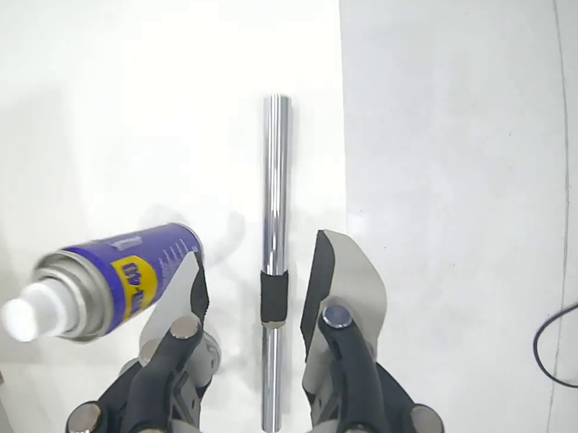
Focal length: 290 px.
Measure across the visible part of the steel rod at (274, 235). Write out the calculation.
Actual size: about 22.3 cm
Opposite edges: (272, 432), (276, 94)
Size in the image = sqrt((276 - 272)^2 + (432 - 94)^2) = 338 px
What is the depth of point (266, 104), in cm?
16.1
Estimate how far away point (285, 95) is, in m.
0.165
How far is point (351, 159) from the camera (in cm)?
71.2
